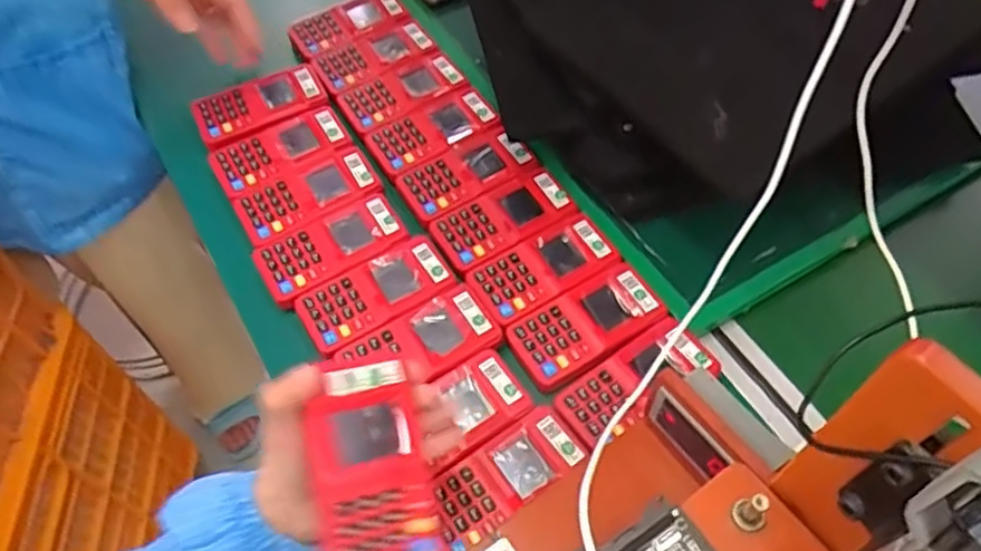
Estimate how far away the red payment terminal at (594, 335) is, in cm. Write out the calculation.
Endpoints: (522, 366), (646, 283)
Real size ~ 11.8 cm
Size in pixels = sqrt((646 - 522)**2 + (366 - 283)**2) = 149 px
Focal length ~ 710 px
Depth = focal length * real size / size in pixels = 710 * 11.8 / 149 = 56.2 cm
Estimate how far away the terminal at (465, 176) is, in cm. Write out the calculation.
Endpoints: (406, 204), (521, 143)
Real size ~ 11.8 cm
Size in pixels = sqrt((521 - 406)**2 + (204 - 143)**2) = 130 px
Depth = focal length * real size / size in pixels = 710 * 11.8 / 130 = 64.4 cm
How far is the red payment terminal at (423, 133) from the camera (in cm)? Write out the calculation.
Endpoints: (374, 159), (485, 100)
Real size ~ 11.9 cm
Size in pixels = sqrt((485 - 374)**2 + (159 - 100)**2) = 126 px
Depth = focal length * real size / size in pixels = 710 * 11.9 / 126 = 67.1 cm
